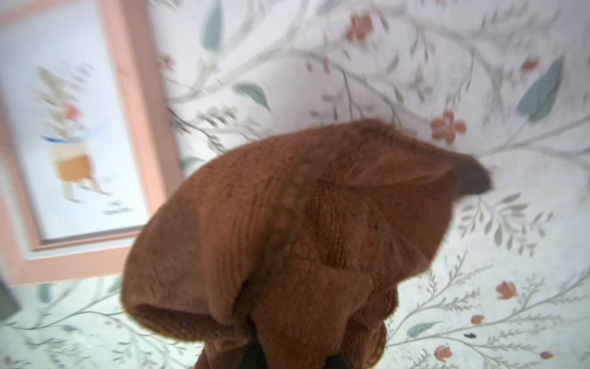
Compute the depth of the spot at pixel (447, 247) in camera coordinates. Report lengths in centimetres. 13.2 cm
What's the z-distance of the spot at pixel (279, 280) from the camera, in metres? 0.066 m
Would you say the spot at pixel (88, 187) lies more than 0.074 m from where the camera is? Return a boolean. True
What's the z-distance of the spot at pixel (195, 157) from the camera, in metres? 0.147 m
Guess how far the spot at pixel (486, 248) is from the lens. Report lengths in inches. 5.1 in
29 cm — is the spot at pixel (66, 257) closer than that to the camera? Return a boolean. True
